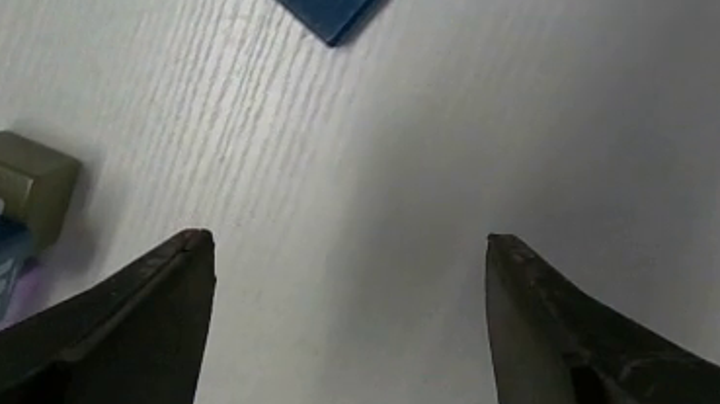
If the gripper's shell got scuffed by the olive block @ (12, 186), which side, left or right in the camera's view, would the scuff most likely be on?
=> left
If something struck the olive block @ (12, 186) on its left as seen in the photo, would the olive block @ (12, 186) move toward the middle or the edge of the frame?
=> the middle
